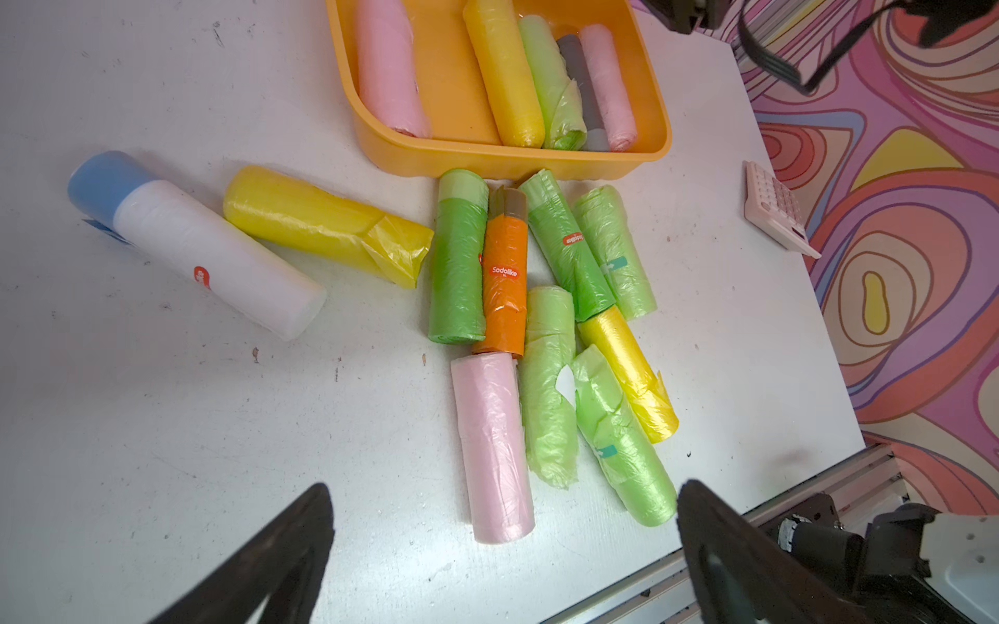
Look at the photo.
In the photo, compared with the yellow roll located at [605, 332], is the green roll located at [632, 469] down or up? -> Down
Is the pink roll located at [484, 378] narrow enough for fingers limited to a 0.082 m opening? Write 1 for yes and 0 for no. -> 1
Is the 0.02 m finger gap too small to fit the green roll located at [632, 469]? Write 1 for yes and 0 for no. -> 1
